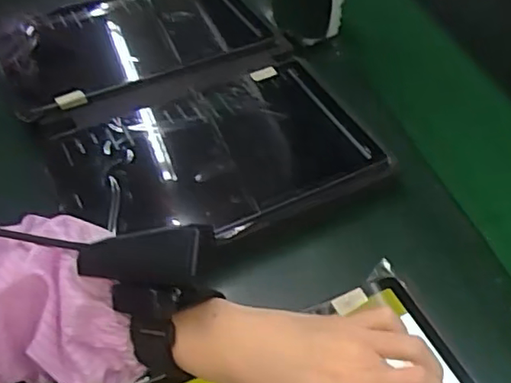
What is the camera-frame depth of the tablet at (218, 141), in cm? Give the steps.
Edges: (69, 211), (352, 118)
Actual span across the view ~ 26.0 cm
Apparent span = sqrt((352 - 69)**2 + (211 - 118)**2) = 298 px
Focal length ~ 590 px
Distance = focal length * actual span / apparent span = 590 * 26.0 / 298 = 51.5 cm
